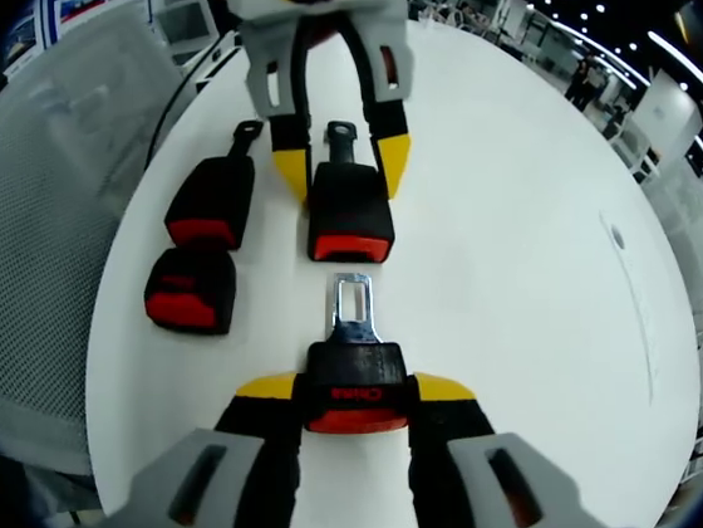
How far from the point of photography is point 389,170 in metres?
0.163

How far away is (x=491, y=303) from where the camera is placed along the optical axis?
6.75 inches

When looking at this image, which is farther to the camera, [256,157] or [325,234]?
[256,157]

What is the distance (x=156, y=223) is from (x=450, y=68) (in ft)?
1.941

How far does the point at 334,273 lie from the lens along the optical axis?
0.167 m

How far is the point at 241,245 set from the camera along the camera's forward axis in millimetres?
167

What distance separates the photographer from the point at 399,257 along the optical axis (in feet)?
0.588

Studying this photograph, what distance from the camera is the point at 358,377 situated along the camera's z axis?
114 mm

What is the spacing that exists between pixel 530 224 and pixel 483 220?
0.063 metres

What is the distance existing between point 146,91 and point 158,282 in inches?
10.84

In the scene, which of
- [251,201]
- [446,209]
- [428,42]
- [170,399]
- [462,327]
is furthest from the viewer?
[428,42]

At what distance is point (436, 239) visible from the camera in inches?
7.51

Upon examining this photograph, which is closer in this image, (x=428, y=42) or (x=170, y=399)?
(x=170, y=399)

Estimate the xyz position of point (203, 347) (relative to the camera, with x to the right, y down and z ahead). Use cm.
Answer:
(-8.6, 4.9, 13.3)

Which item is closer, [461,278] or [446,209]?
[461,278]

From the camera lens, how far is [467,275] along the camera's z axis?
179mm

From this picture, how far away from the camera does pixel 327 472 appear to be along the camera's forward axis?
0.111 m

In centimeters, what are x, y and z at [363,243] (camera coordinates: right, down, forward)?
(0.7, -1.2, 15.4)

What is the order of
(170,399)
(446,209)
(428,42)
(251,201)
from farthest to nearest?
(428,42)
(446,209)
(251,201)
(170,399)

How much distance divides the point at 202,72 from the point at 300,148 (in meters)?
0.667

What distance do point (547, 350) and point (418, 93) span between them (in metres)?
0.353

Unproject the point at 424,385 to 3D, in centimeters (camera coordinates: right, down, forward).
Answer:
(2.9, 4.8, 9.4)

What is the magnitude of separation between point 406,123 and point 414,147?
110mm
